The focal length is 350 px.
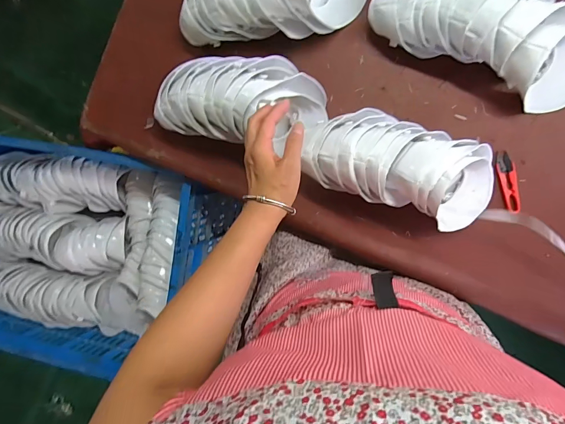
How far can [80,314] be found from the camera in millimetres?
903

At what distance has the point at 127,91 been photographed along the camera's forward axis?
67.1 cm

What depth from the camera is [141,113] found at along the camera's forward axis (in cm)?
67.7

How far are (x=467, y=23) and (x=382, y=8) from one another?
5.14 inches

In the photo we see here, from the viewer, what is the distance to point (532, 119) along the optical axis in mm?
549

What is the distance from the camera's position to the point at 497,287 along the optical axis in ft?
1.932

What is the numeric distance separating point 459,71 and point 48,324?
1.078 meters

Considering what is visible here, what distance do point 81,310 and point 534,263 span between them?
983mm

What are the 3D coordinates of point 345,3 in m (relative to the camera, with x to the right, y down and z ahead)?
(0.109, -0.358, 0.571)

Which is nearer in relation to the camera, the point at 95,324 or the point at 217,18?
the point at 217,18

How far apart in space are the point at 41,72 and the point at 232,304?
1.634 meters

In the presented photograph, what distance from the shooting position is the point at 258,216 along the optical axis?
0.428m

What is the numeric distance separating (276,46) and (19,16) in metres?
1.498

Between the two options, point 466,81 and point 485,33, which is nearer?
point 485,33

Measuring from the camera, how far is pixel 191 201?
742 millimetres

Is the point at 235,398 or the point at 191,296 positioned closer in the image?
the point at 235,398

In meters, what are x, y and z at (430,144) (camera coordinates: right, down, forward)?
(0.212, -0.098, 0.485)

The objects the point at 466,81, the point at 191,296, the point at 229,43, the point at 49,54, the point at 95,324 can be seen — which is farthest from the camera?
the point at 49,54

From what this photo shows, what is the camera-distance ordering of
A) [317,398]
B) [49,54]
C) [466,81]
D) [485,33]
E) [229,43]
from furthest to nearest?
[49,54], [229,43], [466,81], [485,33], [317,398]

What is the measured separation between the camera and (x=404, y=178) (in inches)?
19.41

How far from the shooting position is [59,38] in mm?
1478

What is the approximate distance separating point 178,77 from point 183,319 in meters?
0.383

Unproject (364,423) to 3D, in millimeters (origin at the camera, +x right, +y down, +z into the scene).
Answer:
(42, 106, 183)
